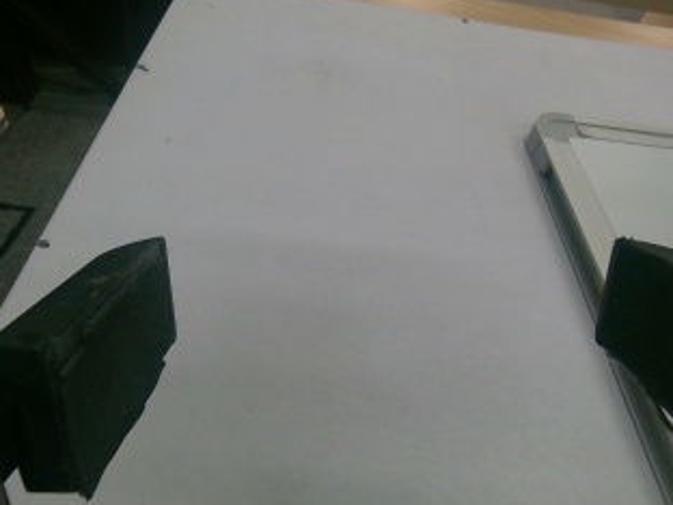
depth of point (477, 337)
about 17.3 centimeters
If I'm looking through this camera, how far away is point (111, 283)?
about 7.4 centimeters
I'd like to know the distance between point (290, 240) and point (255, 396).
about 6.6 centimeters
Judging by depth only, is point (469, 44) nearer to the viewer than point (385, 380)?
no
